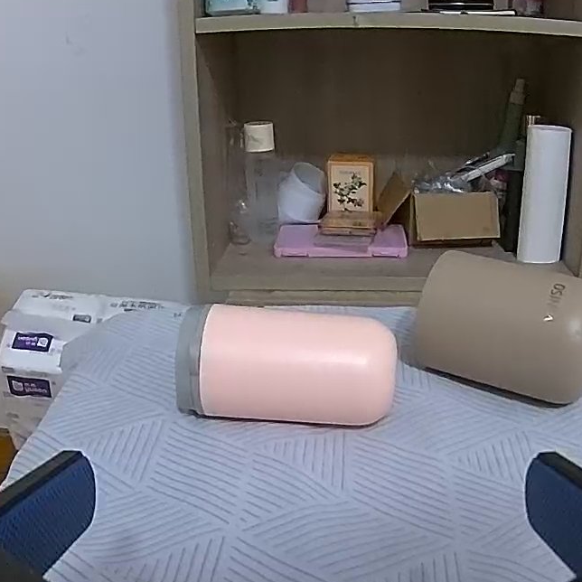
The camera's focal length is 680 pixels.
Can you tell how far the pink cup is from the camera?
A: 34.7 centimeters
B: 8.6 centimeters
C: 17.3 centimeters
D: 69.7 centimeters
A
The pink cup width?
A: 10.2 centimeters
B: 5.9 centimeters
B
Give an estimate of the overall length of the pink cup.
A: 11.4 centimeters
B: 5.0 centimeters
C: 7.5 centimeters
A
